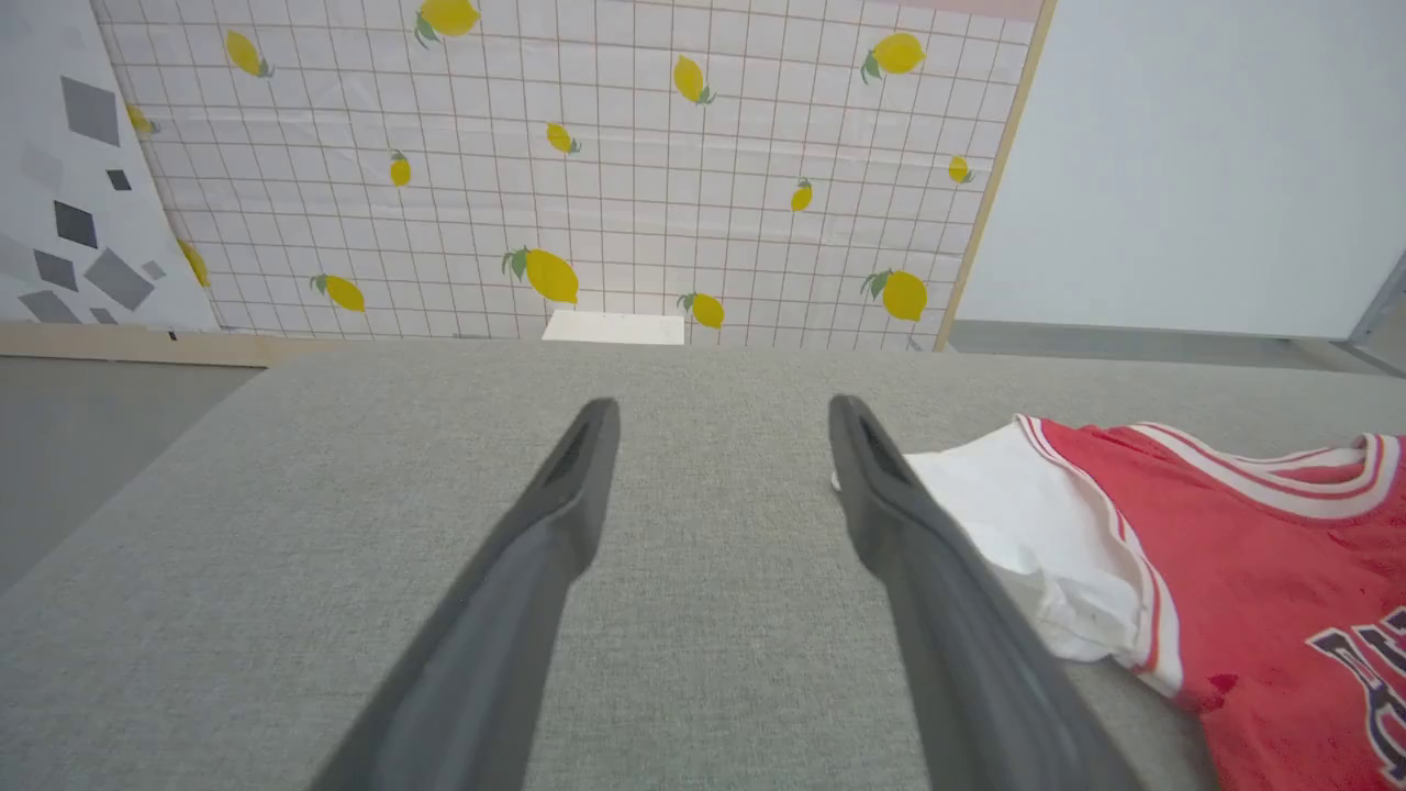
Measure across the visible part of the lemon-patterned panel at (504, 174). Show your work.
Actual size: about 125.1 cm
Endpoints: (154, 174), (999, 174)
Size in the image = 999 - 154 = 845 px
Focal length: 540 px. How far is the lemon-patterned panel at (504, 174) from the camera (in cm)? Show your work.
Distance = focal length * actual size / size in the image = 540 * 125.1 / 845 = 79.9 cm
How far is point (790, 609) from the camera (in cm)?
20.4
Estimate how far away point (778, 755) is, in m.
0.162
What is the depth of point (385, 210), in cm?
78.8
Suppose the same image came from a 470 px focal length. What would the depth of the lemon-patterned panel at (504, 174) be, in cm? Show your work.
Distance = focal length * actual size / size in the image = 470 * 125.1 / 845 = 69.6 cm
